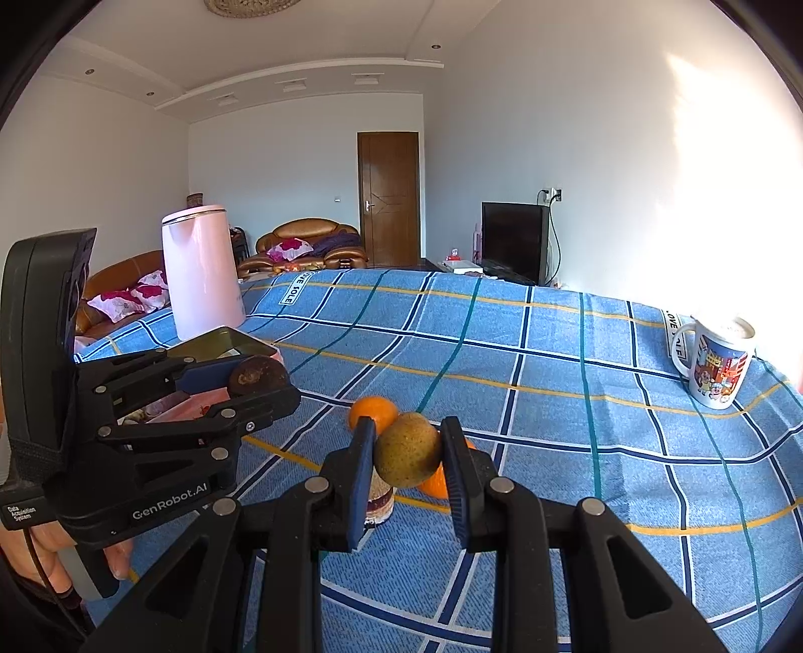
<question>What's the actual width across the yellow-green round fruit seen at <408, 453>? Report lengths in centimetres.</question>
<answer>2.7cm</answer>
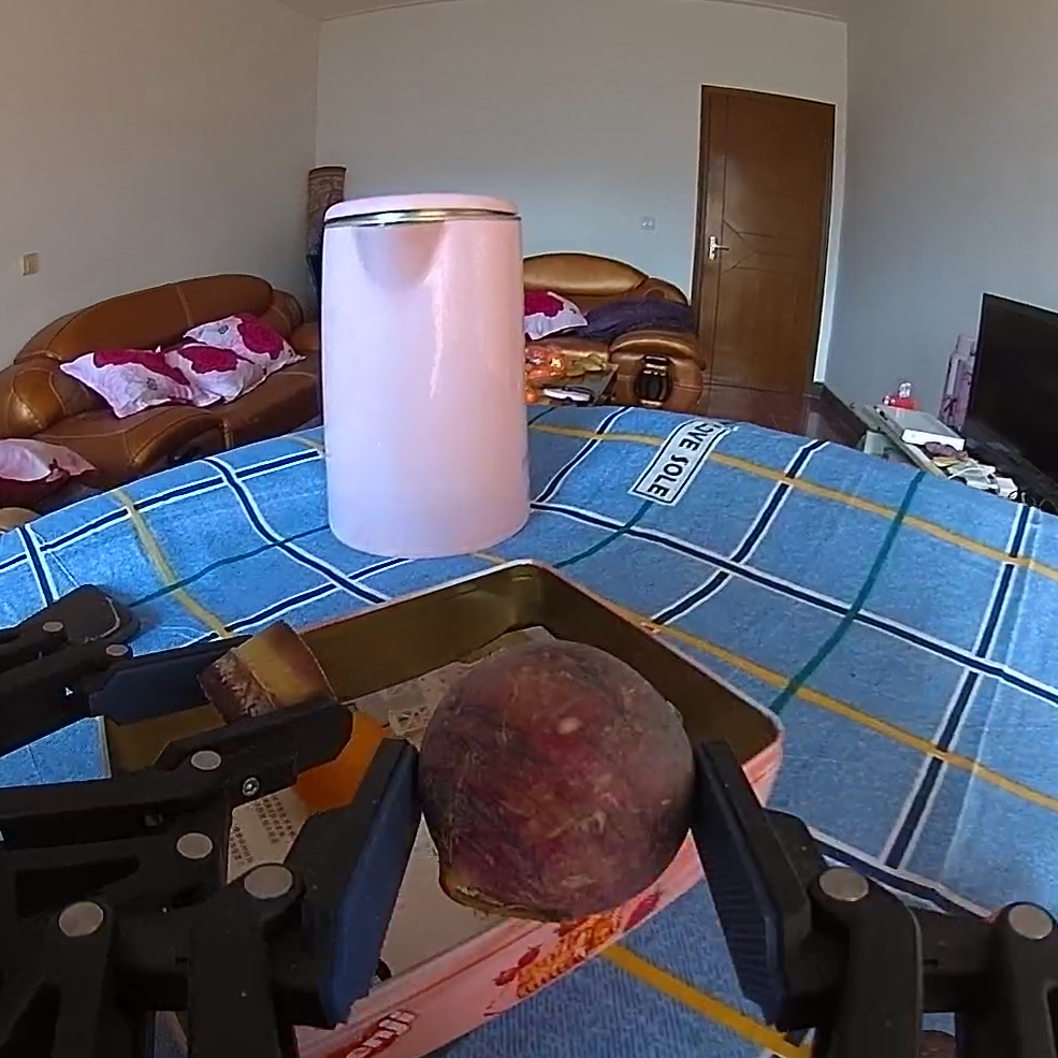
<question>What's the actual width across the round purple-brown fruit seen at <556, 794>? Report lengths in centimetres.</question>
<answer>4.6cm</answer>
